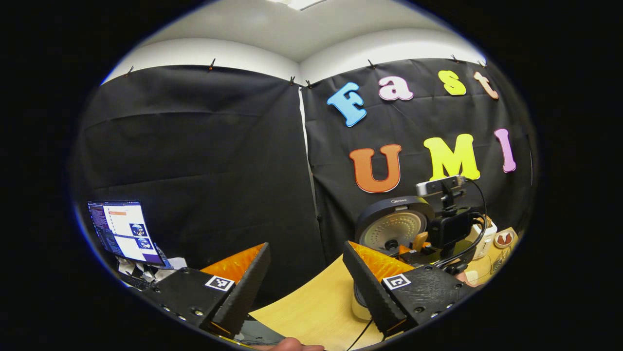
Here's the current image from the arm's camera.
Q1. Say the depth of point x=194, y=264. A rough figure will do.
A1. The camera is 48 cm from point x=194, y=264.

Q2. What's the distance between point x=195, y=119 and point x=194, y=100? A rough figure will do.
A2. ~14 cm

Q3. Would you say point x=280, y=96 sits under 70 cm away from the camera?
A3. nope

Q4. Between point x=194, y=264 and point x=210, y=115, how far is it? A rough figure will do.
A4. That's roughly 87 cm.

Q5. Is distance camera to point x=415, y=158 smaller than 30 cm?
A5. nope

